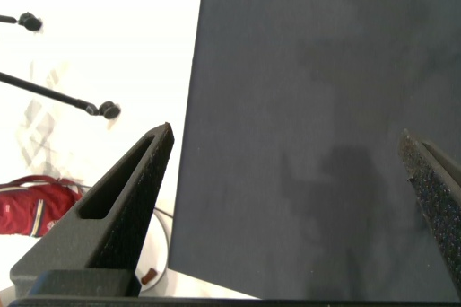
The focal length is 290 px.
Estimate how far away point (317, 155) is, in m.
0.389
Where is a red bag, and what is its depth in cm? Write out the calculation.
Location: (17, 209)
Edges: (28, 176), (28, 235)
Size in the image = 235 - 176 = 59 px
Actual size ≈ 30.3 cm
Distance from the camera = focal length · actual size / size in the image = 290 · 30.3 / 59 = 148.9 cm
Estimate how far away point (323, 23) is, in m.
0.384
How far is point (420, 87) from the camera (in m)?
0.350
